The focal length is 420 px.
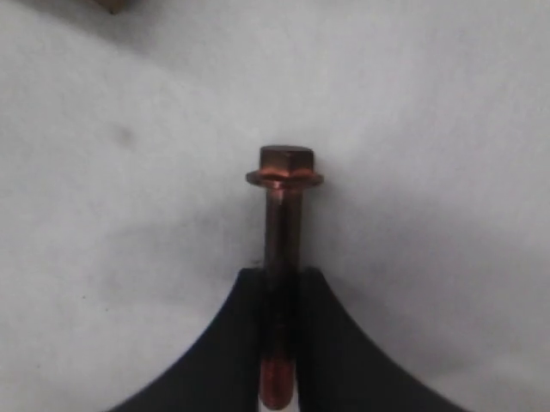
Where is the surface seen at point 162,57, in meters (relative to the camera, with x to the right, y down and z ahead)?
(-0.030, -0.033, 0.108)

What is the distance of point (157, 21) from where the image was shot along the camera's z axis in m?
0.107

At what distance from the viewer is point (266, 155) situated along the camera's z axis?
100mm

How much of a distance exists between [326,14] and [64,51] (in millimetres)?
67

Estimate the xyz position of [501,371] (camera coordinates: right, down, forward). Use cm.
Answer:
(6.5, 5.4, 12.4)

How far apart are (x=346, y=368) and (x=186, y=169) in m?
0.065

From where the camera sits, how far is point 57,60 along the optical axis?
107 mm

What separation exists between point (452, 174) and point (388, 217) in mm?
21

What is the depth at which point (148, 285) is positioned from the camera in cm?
11.7

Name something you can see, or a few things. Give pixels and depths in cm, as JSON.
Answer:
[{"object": "bolt", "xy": [284, 223], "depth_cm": 10.2}]

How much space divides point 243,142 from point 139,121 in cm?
2.8

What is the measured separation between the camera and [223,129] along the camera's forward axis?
4.37 inches

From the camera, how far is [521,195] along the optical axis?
0.380 feet

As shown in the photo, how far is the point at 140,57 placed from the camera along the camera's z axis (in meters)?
0.108

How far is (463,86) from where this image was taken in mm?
111
